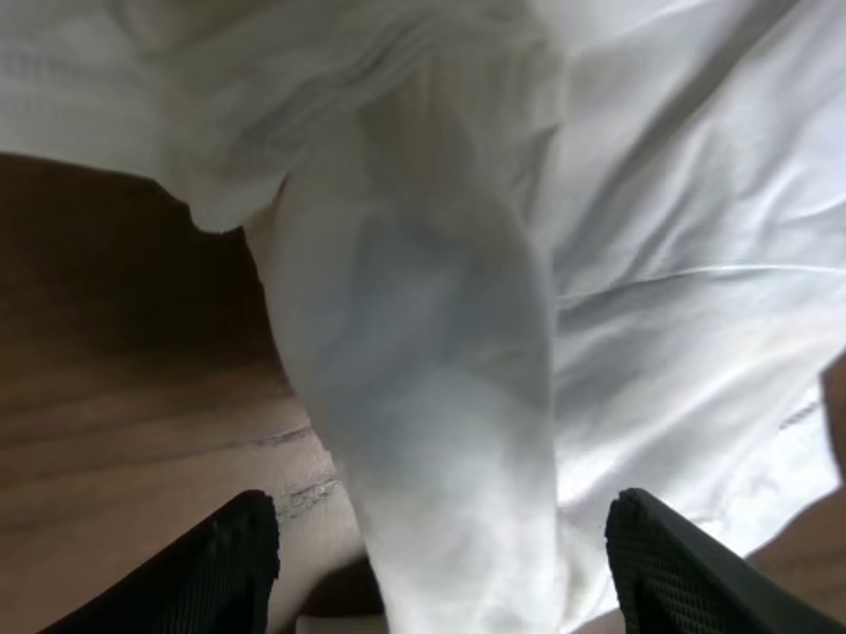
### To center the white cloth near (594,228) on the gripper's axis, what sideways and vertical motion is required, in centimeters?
right: 3.5, up: 3.4

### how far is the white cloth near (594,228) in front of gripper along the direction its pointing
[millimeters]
55

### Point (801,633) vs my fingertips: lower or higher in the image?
lower

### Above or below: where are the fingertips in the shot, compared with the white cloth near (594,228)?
below

